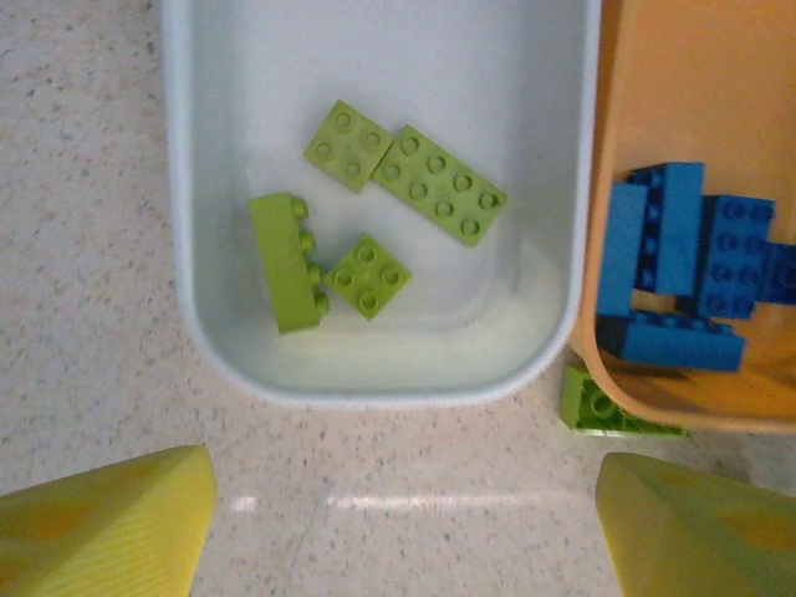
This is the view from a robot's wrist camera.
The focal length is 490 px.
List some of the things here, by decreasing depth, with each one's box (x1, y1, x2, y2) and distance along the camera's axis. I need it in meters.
1. green toy brick: [558, 364, 687, 439]; 0.259 m
2. blue toy brick: [759, 244, 796, 305]; 0.254 m
3. orange plastic bin: [571, 0, 796, 433]; 0.254 m
4. blue toy brick: [677, 195, 775, 320]; 0.246 m
5. white plastic bin: [163, 0, 599, 407]; 0.244 m
6. green toy brick: [373, 126, 507, 246]; 0.241 m
7. blue toy brick: [597, 311, 745, 371]; 0.238 m
8. green toy brick: [326, 234, 410, 320]; 0.236 m
9. blue toy brick: [628, 163, 704, 296]; 0.233 m
10. blue toy brick: [596, 183, 647, 316]; 0.231 m
11. green toy brick: [303, 101, 394, 193]; 0.227 m
12. green toy brick: [249, 193, 328, 333]; 0.221 m

